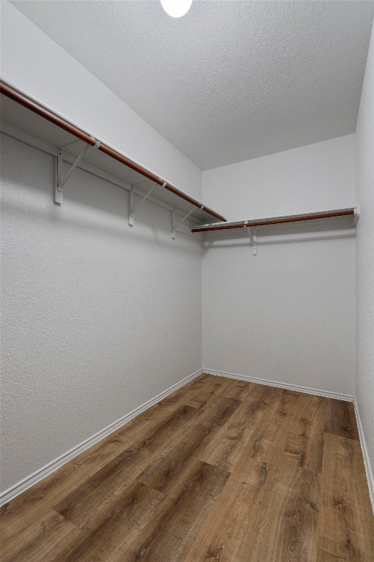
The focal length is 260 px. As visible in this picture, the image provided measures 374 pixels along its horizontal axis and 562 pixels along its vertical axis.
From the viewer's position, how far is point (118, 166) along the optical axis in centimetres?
169

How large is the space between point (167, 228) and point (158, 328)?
963 mm

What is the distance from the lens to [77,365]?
1626 millimetres

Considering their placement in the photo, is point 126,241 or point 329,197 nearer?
point 126,241

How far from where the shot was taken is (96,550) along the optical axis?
1.02 m

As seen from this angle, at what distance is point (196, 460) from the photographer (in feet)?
5.10

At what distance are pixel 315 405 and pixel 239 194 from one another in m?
2.25

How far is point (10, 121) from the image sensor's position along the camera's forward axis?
124cm

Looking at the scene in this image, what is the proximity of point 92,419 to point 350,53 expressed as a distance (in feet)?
9.26

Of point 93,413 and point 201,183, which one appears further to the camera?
point 201,183

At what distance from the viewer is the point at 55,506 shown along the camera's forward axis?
1.22 metres

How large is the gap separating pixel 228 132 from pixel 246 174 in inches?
24.7

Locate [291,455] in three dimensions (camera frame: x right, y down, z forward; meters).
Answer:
(0.65, 1.09, 1.60)

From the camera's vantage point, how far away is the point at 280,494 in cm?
131

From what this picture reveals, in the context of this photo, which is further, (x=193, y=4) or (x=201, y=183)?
(x=201, y=183)

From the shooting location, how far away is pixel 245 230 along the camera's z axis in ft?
9.27

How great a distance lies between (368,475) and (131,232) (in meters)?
2.15

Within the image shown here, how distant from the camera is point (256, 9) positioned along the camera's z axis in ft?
4.28

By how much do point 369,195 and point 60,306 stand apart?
6.18ft

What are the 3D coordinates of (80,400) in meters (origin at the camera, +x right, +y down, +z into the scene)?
(-0.68, 0.77, 1.63)

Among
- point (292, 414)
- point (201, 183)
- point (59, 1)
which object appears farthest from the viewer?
point (201, 183)

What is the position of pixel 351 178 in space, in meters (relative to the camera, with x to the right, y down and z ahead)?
(1.53, -0.94, 2.36)

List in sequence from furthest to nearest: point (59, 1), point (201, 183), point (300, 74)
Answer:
point (201, 183)
point (300, 74)
point (59, 1)
